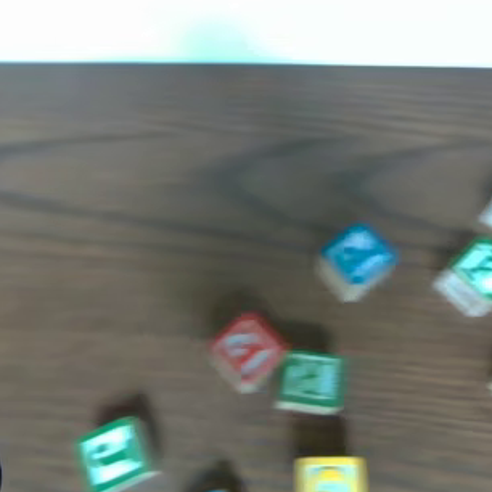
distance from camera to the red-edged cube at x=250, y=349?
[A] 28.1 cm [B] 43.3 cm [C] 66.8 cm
A
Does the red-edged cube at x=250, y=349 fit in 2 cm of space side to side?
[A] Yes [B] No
B
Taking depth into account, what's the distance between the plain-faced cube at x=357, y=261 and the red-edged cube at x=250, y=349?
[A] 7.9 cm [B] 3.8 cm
A
